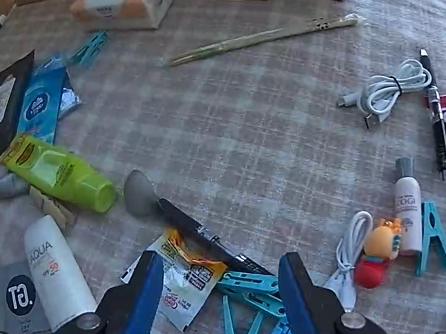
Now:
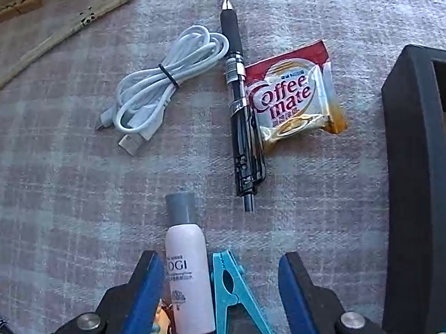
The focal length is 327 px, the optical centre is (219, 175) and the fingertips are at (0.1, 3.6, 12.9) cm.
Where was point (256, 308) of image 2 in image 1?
[445, 242]
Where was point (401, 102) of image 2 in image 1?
out of view
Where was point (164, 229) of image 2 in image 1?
[390, 182]
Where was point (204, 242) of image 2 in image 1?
[419, 193]
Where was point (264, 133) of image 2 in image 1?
out of view
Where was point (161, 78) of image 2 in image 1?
[393, 85]
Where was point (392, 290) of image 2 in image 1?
out of view
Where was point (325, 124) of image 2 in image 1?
out of view
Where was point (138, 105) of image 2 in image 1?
[378, 97]
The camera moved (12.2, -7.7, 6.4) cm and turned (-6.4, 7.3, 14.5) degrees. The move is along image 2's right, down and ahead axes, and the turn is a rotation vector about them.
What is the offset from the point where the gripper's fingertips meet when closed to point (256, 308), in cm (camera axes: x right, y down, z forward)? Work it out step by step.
Match in image 1: (445, 242)
Lens distortion: large, but it mostly cancels out here
Without the rotation = (445, 242) rotated by (6.4, -7.3, -14.5) degrees = (391, 153)
Parallax in y = 153 - 308 = -155 px
Pixels from centre = 153 - 175 = -22 px
Depth = (focal length × move down - pixels from centre × move ahead) / parallax = (327 × (-7.7) - (-22) × 6.4) / (-155) = (-2517.9 - (-140.8)) / (-155) = -2377.1 / (-155) = 15.3 cm
Right of the camera ≈ 1.8 cm
Down from the camera ≈ 6.7 cm
Offset = (right, down, depth) - fingertips = (1.8, 6.7, 15.3) - (0.1, 3.6, 12.9) = (1.7, 3.1, 2.4) cm
Between the fingers? no
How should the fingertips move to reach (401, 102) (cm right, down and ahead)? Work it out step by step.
Match in image 1: out of view, so can't triangulate
Estimated depth ≈ 14.3 cm
Right of the camera ≈ 9.1 cm
Down from the camera ≈ -3.7 cm
Offset = (right, down, depth) - fingertips = (9.1, -3.7, 14.3) - (0.1, 3.6, 12.9) = (9.0, -7.3, 1.4) cm
Between the fingers? no
